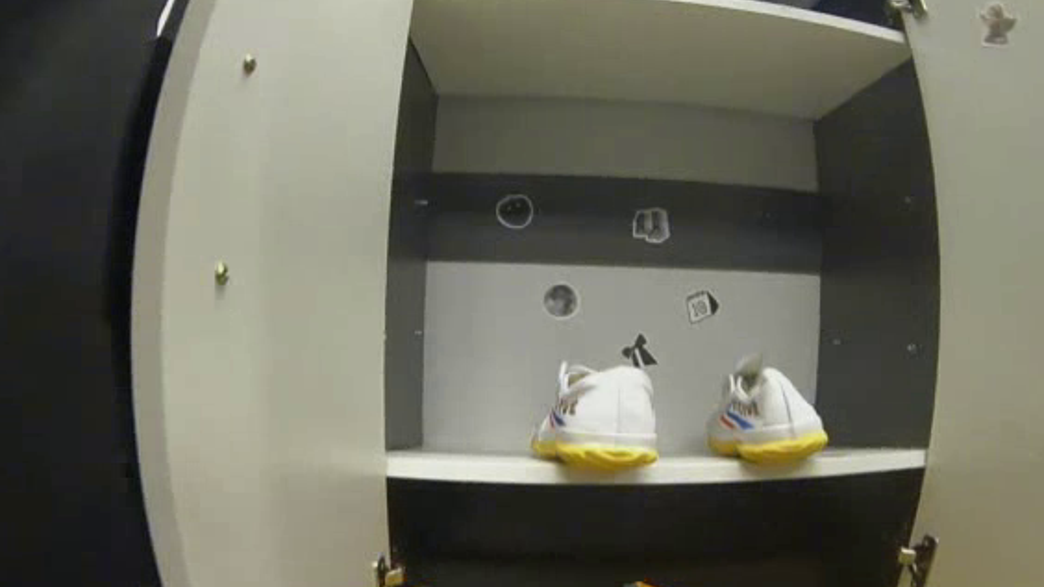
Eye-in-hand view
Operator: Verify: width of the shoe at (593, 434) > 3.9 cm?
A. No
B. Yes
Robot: B
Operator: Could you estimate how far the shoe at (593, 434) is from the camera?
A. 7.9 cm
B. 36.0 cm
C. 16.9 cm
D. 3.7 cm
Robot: B
